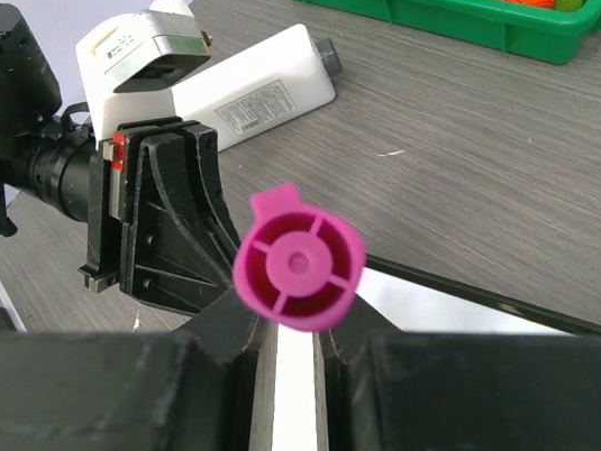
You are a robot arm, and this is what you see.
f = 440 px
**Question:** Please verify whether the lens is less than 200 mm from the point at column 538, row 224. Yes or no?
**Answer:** No.

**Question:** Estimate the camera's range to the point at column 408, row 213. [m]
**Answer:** 0.363

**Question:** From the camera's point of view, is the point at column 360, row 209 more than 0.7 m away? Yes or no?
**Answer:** No.

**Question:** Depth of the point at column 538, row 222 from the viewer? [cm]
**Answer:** 32.0

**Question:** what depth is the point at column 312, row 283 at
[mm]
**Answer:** 62

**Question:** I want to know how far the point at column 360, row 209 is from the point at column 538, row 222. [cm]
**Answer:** 13.9

